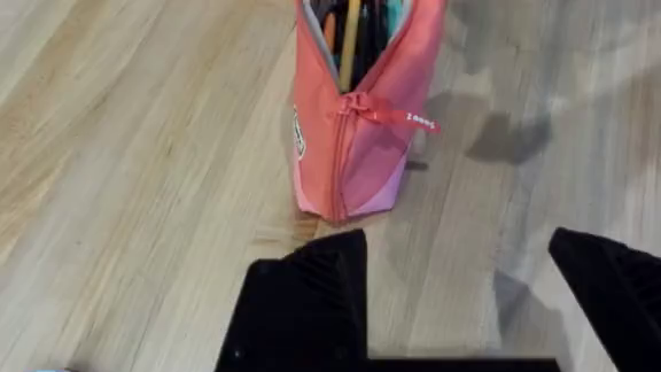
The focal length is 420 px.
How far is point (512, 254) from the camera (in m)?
0.318
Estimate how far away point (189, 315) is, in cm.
31.0
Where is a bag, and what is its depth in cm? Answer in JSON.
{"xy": [356, 126], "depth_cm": 26.9}
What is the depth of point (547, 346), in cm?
29.4
